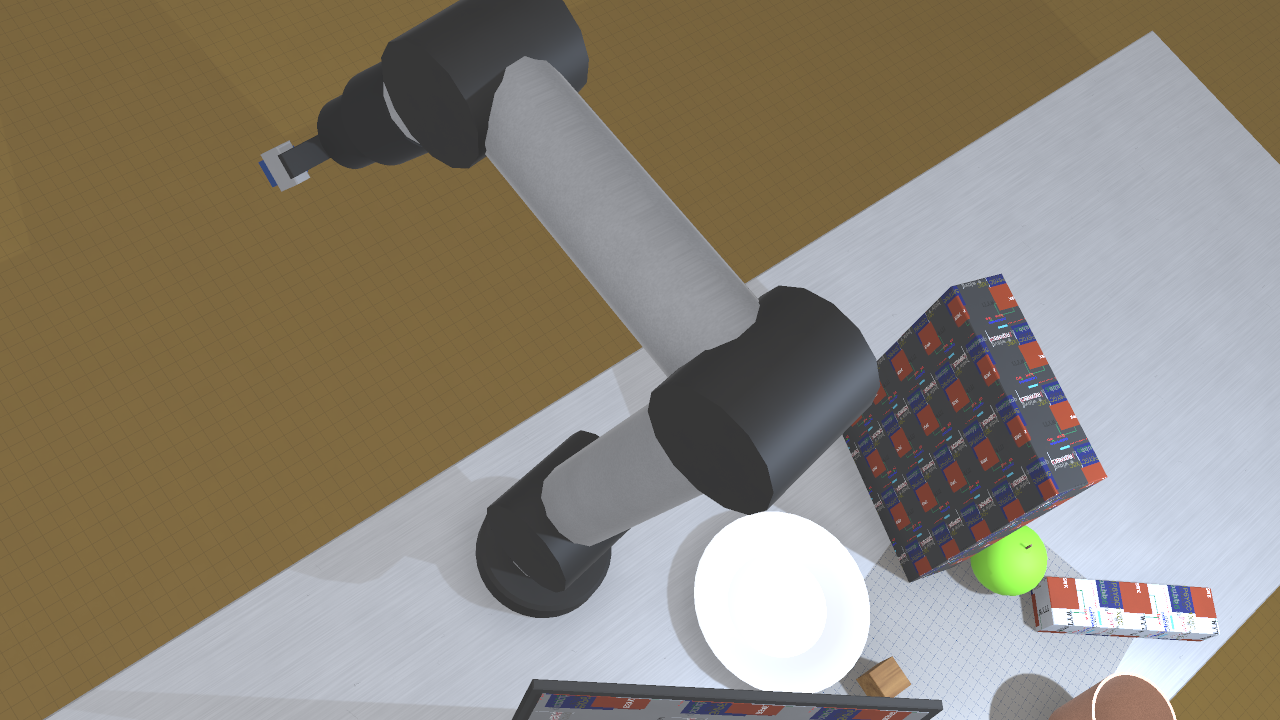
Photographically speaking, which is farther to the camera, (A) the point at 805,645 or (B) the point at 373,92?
(A) the point at 805,645

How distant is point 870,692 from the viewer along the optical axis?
122.4 cm

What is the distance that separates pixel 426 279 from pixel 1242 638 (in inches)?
61.77

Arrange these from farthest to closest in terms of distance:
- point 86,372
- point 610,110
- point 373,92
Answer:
point 610,110 → point 86,372 → point 373,92

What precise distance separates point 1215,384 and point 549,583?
90.8cm

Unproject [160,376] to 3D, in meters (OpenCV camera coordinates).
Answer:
(-0.739, 0.025, 1.922)

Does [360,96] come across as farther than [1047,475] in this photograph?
No

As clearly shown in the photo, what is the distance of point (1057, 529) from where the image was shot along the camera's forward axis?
4.503 ft

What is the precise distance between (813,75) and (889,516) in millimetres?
1432

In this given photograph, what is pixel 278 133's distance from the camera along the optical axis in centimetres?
215.6

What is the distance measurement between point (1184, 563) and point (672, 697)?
2.380ft

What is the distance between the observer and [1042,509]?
111.9 cm

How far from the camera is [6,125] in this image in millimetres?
2034

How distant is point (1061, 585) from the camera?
1303 mm

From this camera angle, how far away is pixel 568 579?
1.050 m

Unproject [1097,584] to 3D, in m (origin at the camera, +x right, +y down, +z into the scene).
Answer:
(0.482, 0.237, 1.314)

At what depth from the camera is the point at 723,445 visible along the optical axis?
722mm
